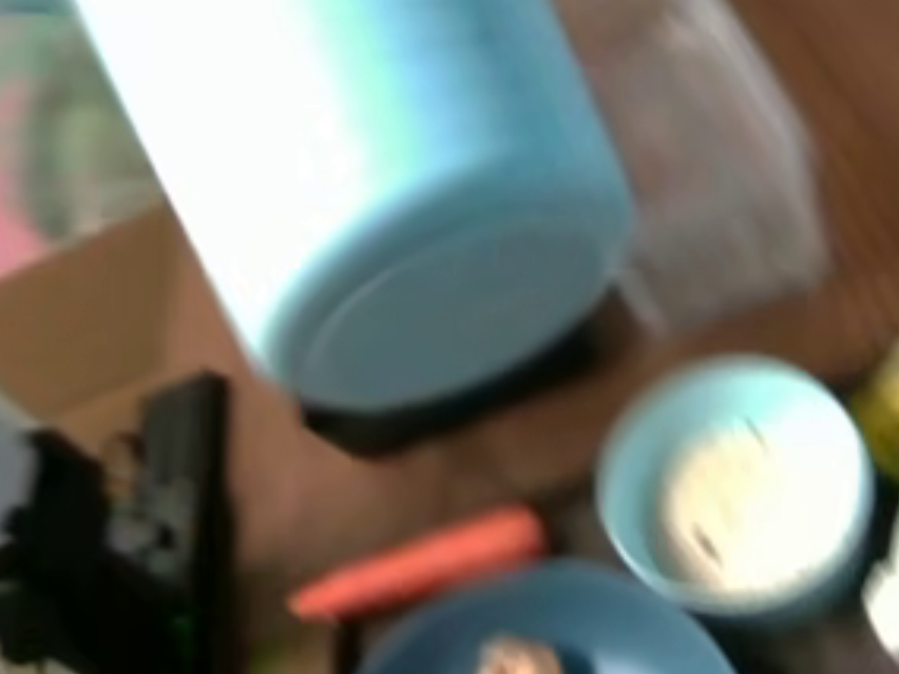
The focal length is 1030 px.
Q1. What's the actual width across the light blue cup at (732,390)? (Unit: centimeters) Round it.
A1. 12 centimeters

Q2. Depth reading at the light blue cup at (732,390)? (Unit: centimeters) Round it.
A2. 50 centimeters

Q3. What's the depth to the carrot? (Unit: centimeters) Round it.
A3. 51 centimeters

